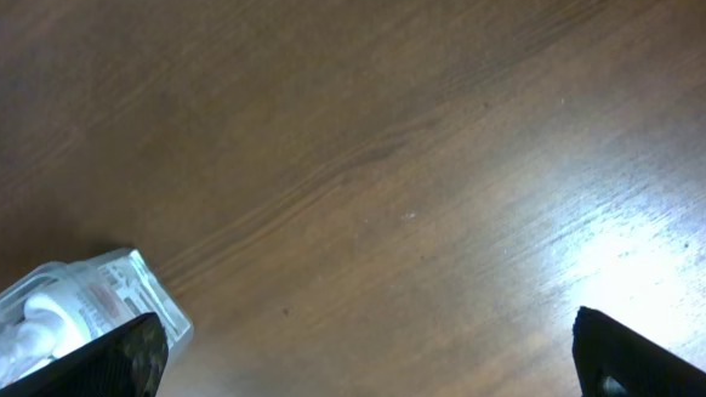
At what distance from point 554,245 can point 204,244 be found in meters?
0.331

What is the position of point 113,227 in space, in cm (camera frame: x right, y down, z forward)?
(-23.4, 2.8, 38.4)

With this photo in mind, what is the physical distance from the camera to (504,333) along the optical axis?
379 millimetres

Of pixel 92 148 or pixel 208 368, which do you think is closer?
pixel 92 148

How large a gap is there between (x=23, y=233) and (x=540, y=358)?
525 mm

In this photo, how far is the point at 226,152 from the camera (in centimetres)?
36.7

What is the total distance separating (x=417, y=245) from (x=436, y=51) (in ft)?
0.577

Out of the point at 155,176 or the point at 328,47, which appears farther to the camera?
the point at 155,176

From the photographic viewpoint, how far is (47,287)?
0.950ft

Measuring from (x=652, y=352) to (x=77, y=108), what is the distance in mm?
449

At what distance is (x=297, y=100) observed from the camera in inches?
14.01

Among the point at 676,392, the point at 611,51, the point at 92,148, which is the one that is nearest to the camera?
the point at 676,392

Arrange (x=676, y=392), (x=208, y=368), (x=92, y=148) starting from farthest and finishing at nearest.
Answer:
1. (x=208, y=368)
2. (x=92, y=148)
3. (x=676, y=392)

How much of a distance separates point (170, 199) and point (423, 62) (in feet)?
0.881

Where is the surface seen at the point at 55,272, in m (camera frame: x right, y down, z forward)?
(-0.220, 0.055, 0.290)

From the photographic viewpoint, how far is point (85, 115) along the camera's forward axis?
1.212ft

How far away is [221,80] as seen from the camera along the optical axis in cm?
35.7

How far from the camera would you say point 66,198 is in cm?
38.3

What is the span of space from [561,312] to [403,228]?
0.560 ft

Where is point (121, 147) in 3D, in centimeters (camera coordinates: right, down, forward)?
(-22.0, -4.9, 37.2)

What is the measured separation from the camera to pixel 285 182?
368 millimetres

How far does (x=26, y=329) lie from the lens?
280 millimetres

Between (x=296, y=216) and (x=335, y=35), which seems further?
(x=296, y=216)
